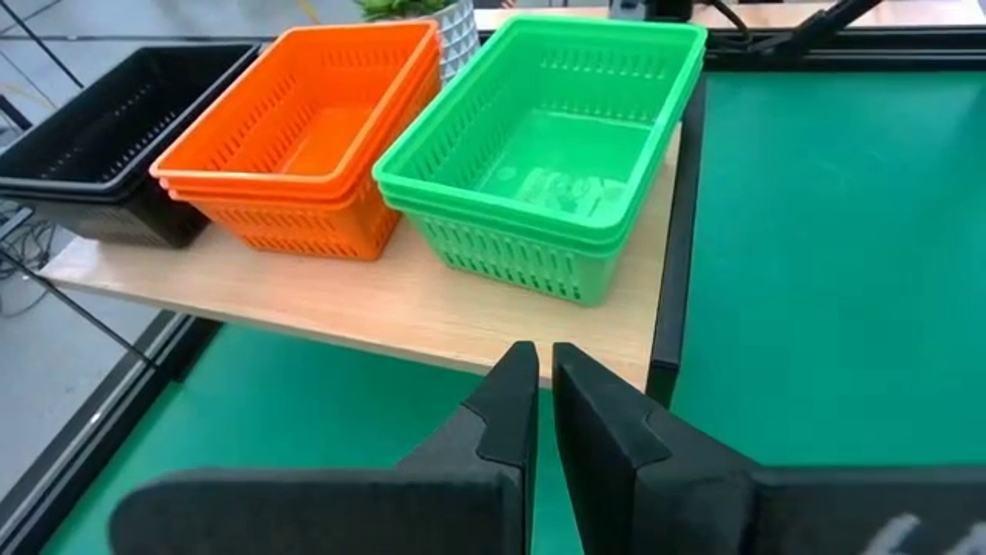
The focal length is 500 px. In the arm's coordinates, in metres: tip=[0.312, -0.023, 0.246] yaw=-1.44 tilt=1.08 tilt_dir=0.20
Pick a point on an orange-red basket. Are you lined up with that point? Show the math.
Orange-red basket: pixel (268, 162)
Where the gripper would land, going straight down: below the picture
Offset right in the picture ≈ -0.168 m
Offset up in the picture ≈ 0.210 m
Picture right, in the arm's axes = (cos(yaw), sin(yaw)) = (cos(-1.44), sin(-1.44)) = (0.130, -0.991)
Picture up, in the arm's axes = (-sin(yaw), cos(yaw)) = (0.991, 0.130)
Move = offset right * picture right + offset up * picture up = -0.168 * (0.130, -0.991) + 0.210 * (0.991, 0.130) = (0.186, 0.194) m
New position = tip + move = (0.312, -0.023) + (0.186, 0.194) = (0.498, 0.171) m
Length of the move = sqrt(0.186^2 + 0.194^2) = 0.269 m
Lined up (within 0.02 m)? 0.269 >= 0.02, so no
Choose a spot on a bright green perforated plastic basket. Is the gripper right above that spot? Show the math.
Bright green perforated plastic basket: pixel (521, 164)
Where the gripper would land, going straight down: below the picture
Offset right in the picture ≈ -0.007 m
Offset up in the picture ≈ 0.200 m
Picture right, in the arm's axes = (cos(yaw), sin(yaw)) = (cos(-1.44), sin(-1.44)) = (0.130, -0.991)
Picture up, in the arm's axes = (-sin(yaw), cos(yaw)) = (0.991, 0.130)
Move = offset right * picture right + offset up * picture up = -0.007 * (0.130, -0.991) + 0.200 * (0.991, 0.130) = (0.197, 0.033) m
New position = tip + move = (0.312, -0.023) + (0.197, 0.033) = (0.509, 0.010) m
Length of the move = sqrt(0.197^2 + 0.033^2) = 0.200 m
Lined up (within 0.02 m)? 0.200 >= 0.02, so no
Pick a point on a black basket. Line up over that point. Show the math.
Black basket: pixel (77, 162)
Where the gripper would land, going straight down: below the picture
Offset right in the picture ≈ -0.308 m
Offset up in the picture ≈ 0.224 m
Picture right, in the arm's axes = (cos(yaw), sin(yaw)) = (cos(-1.44), sin(-1.44)) = (0.130, -0.991)
Picture up, in the arm's axes = (-sin(yaw), cos(yaw)) = (0.991, 0.130)
Move = offset right * picture right + offset up * picture up = -0.308 * (0.130, -0.991) + 0.224 * (0.991, 0.130) = (0.182, 0.334) m
New position = tip + move = (0.312, -0.023) + (0.182, 0.334) = (0.494, 0.311) m
Length of the move = sqrt(0.182^2 + 0.334^2) = 0.380 m
Lined up before moving (within 0.02 m)? 0.380 >= 0.02, so no
